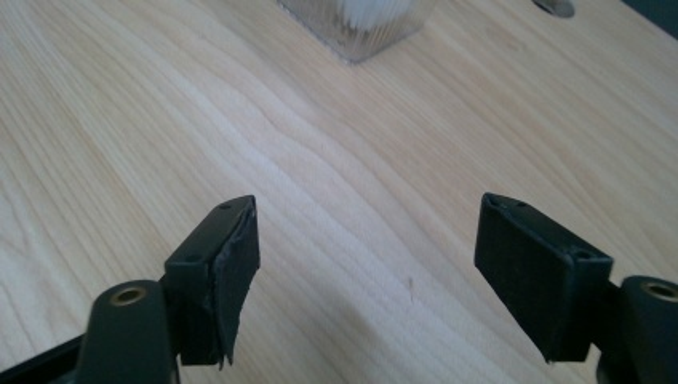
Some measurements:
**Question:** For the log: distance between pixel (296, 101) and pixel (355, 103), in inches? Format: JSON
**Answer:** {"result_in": 1.3}

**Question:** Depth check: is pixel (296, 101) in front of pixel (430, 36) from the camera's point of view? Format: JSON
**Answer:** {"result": true}

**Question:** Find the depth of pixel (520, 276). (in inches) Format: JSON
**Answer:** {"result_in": 3.2}

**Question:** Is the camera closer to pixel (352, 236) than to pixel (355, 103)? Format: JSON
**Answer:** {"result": true}

